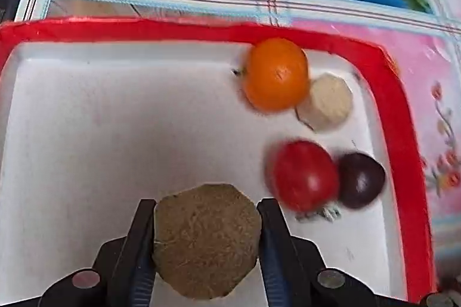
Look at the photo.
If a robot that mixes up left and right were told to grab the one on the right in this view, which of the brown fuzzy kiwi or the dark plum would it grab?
the brown fuzzy kiwi

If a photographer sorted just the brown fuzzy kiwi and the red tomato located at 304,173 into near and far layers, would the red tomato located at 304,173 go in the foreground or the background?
the background

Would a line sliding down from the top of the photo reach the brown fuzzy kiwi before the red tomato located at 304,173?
no

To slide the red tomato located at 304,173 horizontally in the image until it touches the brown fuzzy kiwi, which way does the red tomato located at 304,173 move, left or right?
left

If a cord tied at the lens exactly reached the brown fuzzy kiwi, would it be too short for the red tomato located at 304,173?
yes

